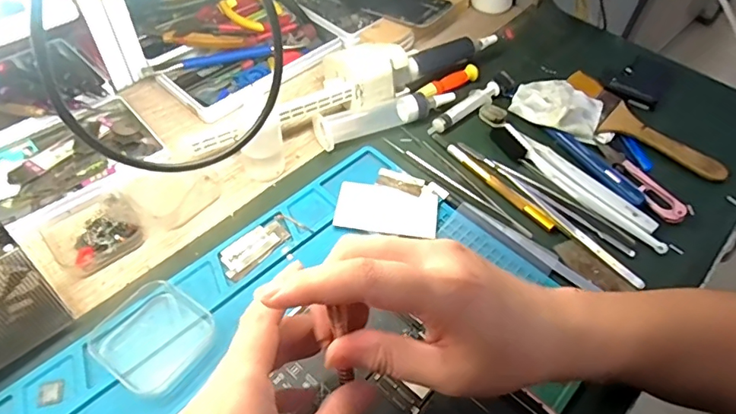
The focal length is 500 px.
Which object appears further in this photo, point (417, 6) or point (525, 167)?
point (417, 6)

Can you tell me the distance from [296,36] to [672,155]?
387 mm

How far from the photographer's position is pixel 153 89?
0.496 meters

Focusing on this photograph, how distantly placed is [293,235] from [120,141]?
0.191 m

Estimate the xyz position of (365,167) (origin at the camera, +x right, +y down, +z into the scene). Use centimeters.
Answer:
(-0.2, -3.4, 43.4)

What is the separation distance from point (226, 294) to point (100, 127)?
21.9 cm

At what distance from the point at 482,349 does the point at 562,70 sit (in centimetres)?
39.6

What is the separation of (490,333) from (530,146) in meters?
0.266

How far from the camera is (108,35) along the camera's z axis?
448 mm

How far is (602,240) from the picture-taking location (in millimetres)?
402

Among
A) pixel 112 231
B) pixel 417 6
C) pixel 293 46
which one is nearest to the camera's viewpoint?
pixel 112 231

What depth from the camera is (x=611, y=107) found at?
19.15 inches

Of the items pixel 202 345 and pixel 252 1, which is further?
pixel 252 1

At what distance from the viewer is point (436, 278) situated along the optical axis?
0.222m

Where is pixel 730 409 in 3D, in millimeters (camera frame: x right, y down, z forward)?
(224, 125, 312)

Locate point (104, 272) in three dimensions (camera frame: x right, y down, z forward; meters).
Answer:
(-0.193, 0.048, 0.369)

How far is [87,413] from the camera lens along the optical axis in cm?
30.2

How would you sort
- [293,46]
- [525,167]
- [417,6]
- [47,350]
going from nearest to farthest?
[47,350], [525,167], [293,46], [417,6]

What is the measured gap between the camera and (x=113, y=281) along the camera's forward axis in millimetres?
366

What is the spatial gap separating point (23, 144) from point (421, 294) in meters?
0.392

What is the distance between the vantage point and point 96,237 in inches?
14.54

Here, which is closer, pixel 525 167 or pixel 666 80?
pixel 525 167

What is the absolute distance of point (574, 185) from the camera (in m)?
0.430
